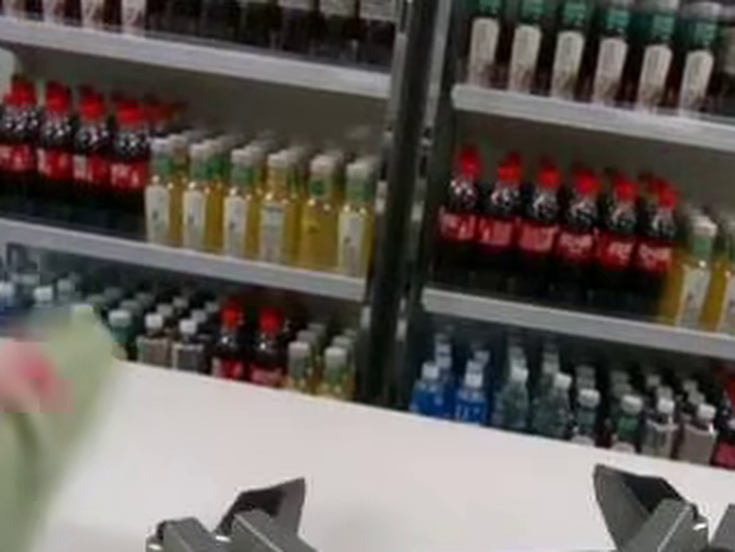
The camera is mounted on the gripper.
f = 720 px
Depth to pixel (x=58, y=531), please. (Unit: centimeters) ~42.1 cm.
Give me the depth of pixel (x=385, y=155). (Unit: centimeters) ~119.3 cm.
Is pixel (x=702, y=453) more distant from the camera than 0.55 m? Yes.
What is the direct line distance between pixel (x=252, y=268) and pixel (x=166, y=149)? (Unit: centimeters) ~27.1 cm.
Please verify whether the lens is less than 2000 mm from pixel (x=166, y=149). Yes.
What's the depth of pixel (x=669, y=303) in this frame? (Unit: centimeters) ~127.6 cm.
